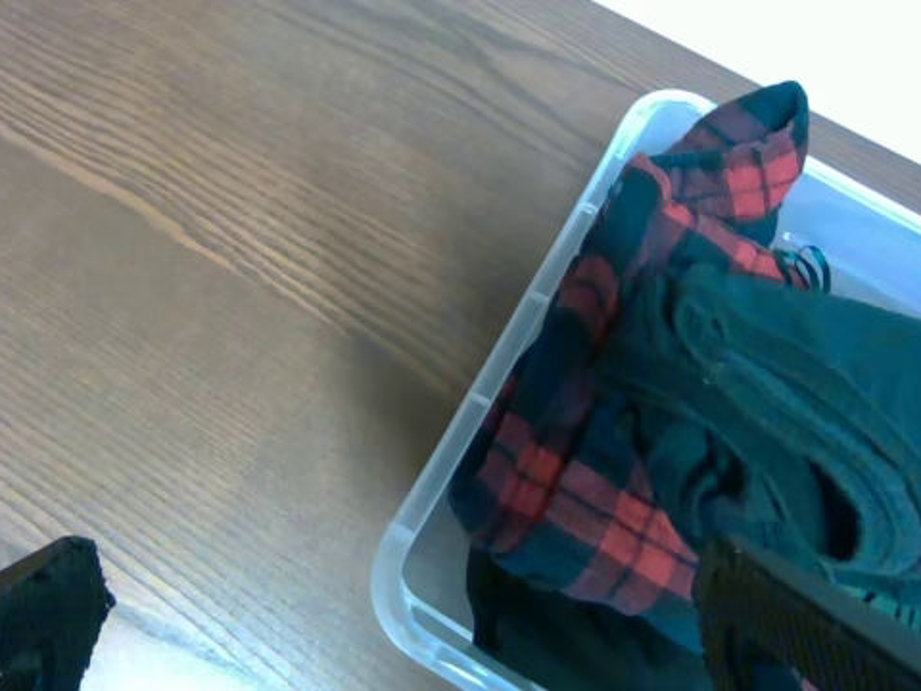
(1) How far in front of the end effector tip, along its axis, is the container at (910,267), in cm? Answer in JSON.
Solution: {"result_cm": 20.9}
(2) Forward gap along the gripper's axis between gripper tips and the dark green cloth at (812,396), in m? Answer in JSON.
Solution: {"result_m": 0.113}
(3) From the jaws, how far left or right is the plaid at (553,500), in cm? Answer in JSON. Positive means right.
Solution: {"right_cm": 6.5}
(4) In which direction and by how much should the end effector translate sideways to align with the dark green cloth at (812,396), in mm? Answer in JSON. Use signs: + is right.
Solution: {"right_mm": 148}
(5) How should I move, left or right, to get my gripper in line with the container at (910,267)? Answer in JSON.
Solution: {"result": "right"}
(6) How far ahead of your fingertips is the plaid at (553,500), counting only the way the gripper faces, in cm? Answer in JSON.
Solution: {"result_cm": 11.8}
